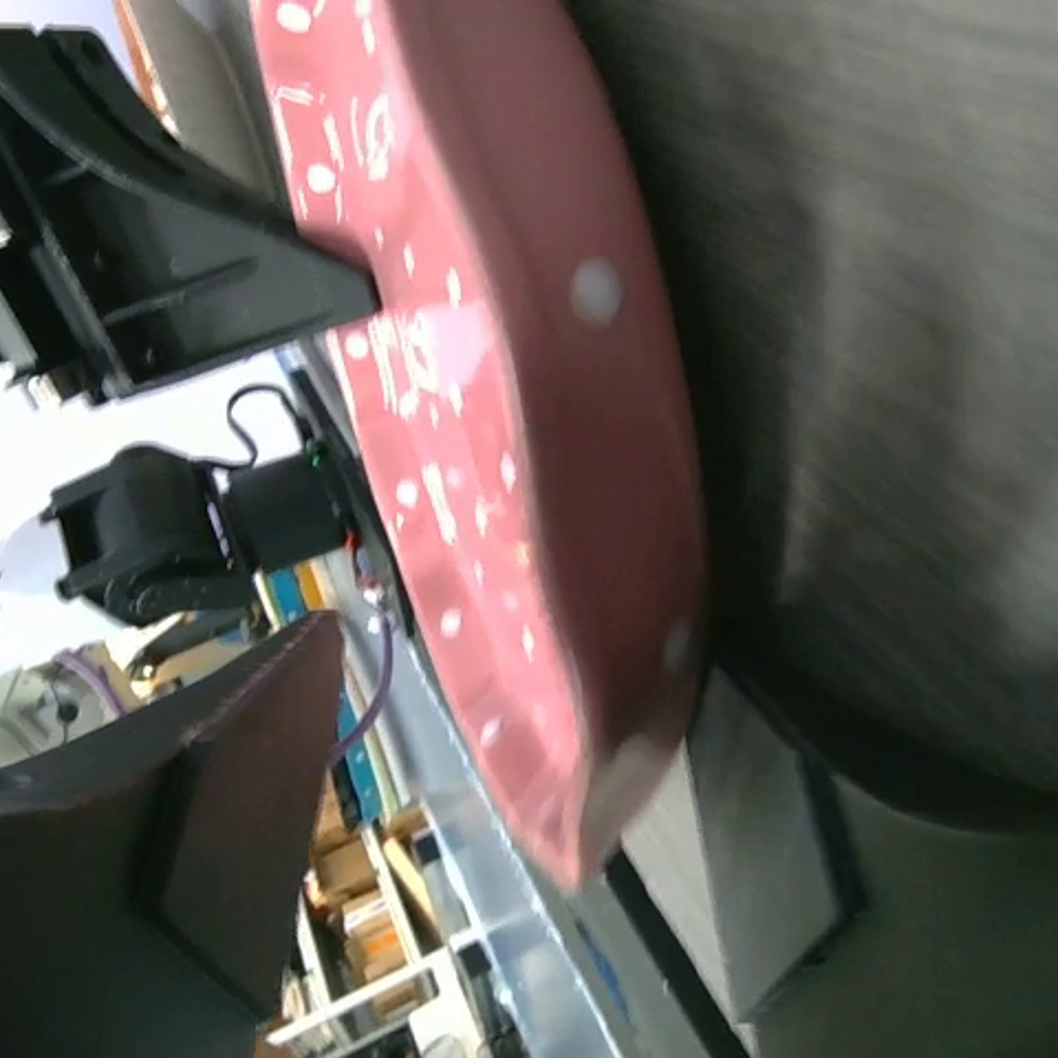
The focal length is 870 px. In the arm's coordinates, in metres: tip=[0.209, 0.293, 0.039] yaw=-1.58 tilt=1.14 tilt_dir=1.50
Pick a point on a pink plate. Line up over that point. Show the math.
Pink plate: at (455, 155)
Spot straight below the gripper: (658, 576)
Gap right in the image ≈ -0.010 m
Gap up in the image ≈ 0.080 m
Image right, in the arm's axes = (cos(yaw), sin(yaw)) = (cos(-1.58), sin(-1.58)) = (-0.009, -1.000)
Image up, in the arm's axes = (-sin(yaw), cos(yaw)) = (1.000, -0.009)
Move = gap right · image right + gap up · image up = -0.010 · (-0.009, -1.000) + 0.080 · (1.000, -0.009) = (0.080, 0.009) m
Goal = tip + move = (0.209, 0.293) + (0.080, 0.009) = (0.289, 0.302) m
Distance to move = √(0.080² + 0.009²) = 0.081 m
Lined up to begin with (within 0.02 m)? 0.081 ≥ 0.02, so no
